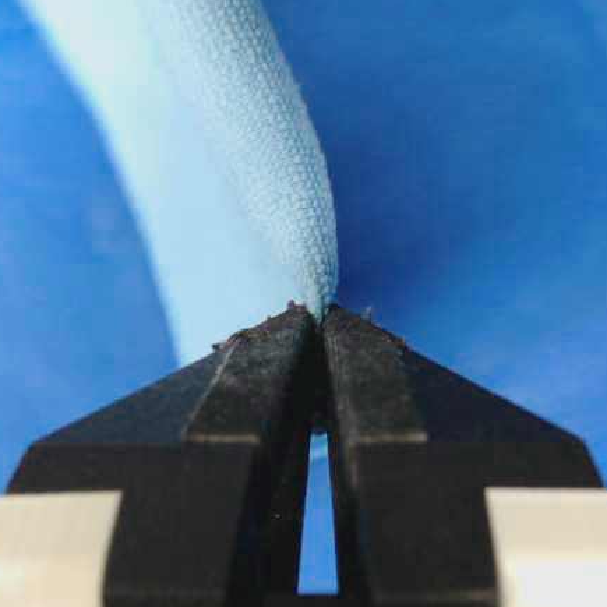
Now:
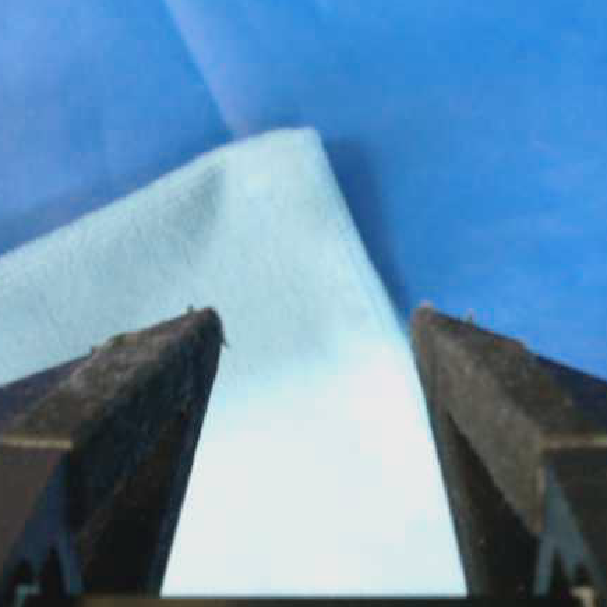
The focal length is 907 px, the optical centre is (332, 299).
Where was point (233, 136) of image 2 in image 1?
out of view
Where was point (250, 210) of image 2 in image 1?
out of view
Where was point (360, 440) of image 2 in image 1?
out of view
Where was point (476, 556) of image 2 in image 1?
on the gripper
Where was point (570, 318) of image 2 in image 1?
out of view
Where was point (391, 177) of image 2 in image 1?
out of view
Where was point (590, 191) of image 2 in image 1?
out of view
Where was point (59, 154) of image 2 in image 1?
out of view
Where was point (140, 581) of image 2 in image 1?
on the gripper
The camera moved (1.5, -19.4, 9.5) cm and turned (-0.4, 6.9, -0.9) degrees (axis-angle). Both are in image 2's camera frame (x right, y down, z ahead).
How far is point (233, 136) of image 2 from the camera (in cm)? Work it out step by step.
Same point in image 1: out of view, so can't triangulate
Depth by eye ≈ 25.2 cm
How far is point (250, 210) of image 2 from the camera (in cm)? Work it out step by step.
Same point in image 1: out of view, so can't triangulate
Depth by eye ≈ 24.2 cm
